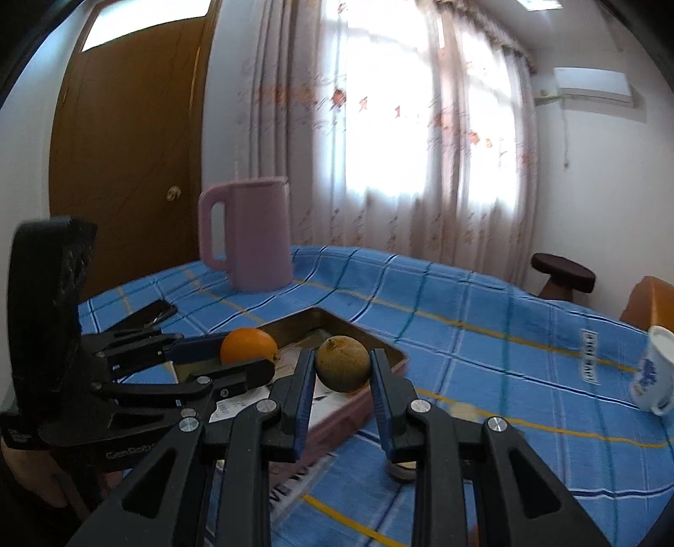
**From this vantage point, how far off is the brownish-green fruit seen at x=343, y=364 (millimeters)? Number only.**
106

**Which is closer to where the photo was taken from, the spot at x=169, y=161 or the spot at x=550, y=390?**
spot at x=550, y=390

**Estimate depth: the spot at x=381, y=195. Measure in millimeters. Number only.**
1253

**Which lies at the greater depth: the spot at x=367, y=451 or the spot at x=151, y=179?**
spot at x=151, y=179

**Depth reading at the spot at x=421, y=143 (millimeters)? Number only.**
1206

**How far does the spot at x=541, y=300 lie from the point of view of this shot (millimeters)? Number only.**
322

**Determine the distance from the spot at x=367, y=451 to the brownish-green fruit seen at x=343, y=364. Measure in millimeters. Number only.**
136

